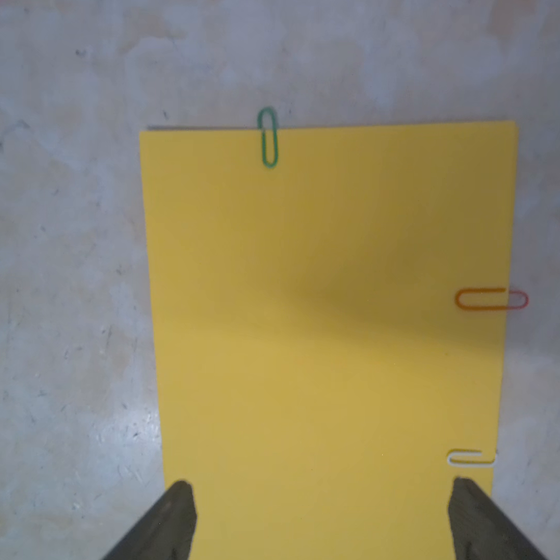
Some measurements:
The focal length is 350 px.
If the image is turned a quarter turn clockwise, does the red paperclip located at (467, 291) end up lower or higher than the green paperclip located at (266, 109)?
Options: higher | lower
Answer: lower
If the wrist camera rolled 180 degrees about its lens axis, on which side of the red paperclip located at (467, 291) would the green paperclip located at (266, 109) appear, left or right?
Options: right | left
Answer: right
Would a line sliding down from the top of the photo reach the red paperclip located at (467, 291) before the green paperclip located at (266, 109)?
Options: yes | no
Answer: no
